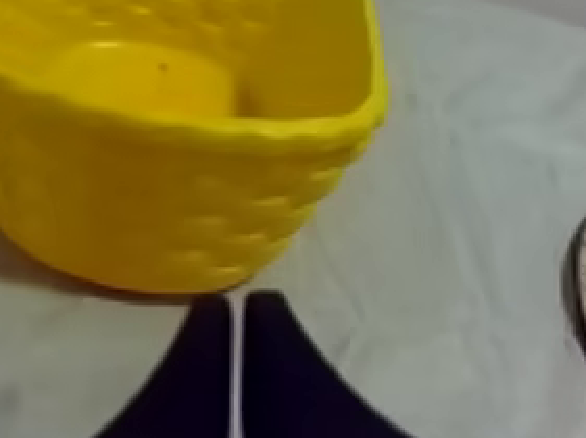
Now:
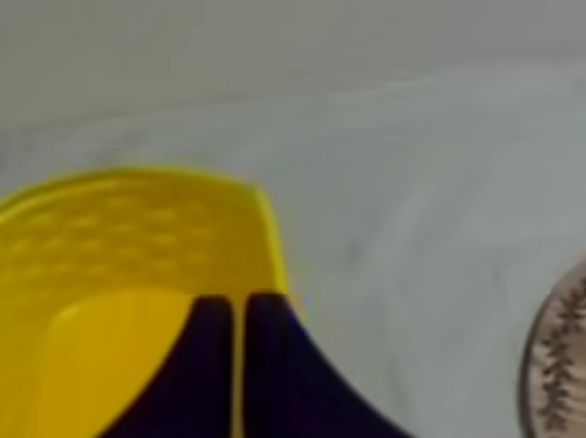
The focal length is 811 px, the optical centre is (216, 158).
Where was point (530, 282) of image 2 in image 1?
[582, 187]
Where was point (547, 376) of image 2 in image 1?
out of view
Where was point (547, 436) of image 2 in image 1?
out of view
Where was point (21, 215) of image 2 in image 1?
out of view
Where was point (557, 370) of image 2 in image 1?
out of view
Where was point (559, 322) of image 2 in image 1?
out of view
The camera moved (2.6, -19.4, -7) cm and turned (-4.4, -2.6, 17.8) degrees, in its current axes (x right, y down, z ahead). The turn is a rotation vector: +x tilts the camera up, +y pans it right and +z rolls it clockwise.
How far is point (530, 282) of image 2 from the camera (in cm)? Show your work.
Same point in image 1: (582, 187)
Lens distortion: too large to triangulate
Depth by eye ≈ 57.2 cm
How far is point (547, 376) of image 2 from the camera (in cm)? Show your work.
Same point in image 1: out of view, so can't triangulate
Depth by eye ≈ 50.3 cm
